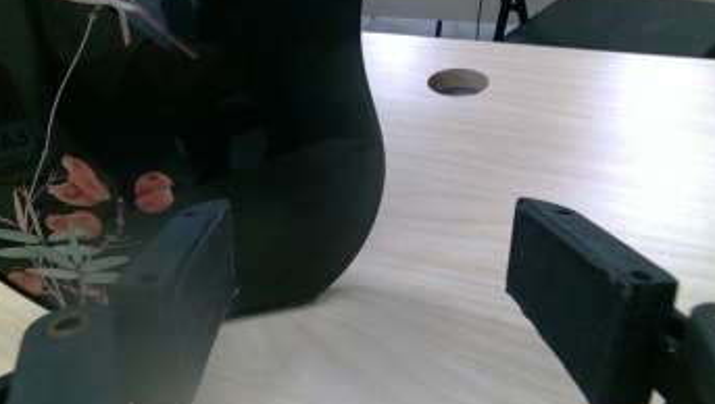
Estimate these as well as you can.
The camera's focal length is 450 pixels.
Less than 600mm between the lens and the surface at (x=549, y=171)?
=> yep
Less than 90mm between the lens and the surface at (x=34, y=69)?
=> nope
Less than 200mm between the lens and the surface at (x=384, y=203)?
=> nope
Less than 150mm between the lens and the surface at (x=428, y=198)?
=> nope
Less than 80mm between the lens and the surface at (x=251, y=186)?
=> nope
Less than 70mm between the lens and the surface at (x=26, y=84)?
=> nope
